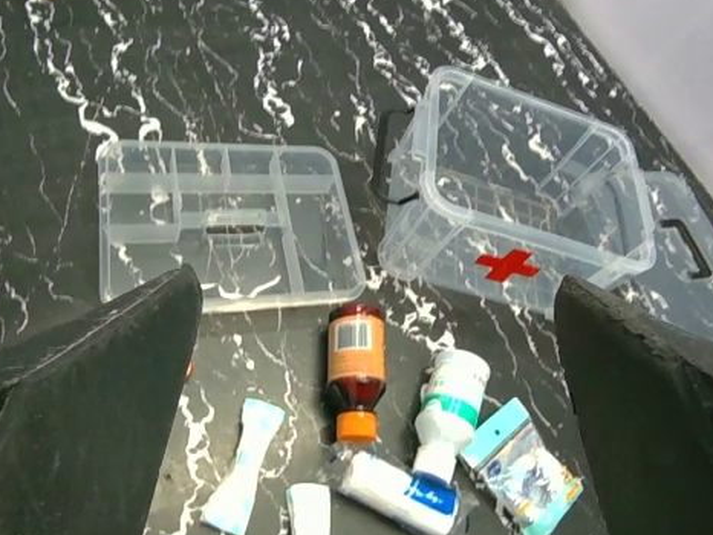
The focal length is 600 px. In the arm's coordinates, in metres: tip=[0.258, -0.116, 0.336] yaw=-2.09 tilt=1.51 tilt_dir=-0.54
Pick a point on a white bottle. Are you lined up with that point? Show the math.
White bottle: pixel (447, 416)
Spot straight below the gripper: (197, 512)
Error right in the image ≈ 0.164 m
Error up in the image ≈ 0.070 m
Image right, in the arm's axes = (cos(yaw), sin(yaw)) = (cos(-2.09), sin(-2.09)) = (-0.496, -0.868)
Image up, in the arm's axes = (-sin(yaw), cos(yaw)) = (0.868, -0.496)
Move = error right · image right + error up · image up = 0.164 · (-0.496, -0.868) + 0.070 · (0.868, -0.496) = (-0.021, -0.177) m
New position = tip + move = (0.258, -0.116) + (-0.021, -0.177) = (0.237, -0.293) m
Distance to move = √((-0.021)² + (-0.177)²) = 0.178 m
Lined up (within 0.02 m)? 0.178 ≥ 0.02, so no
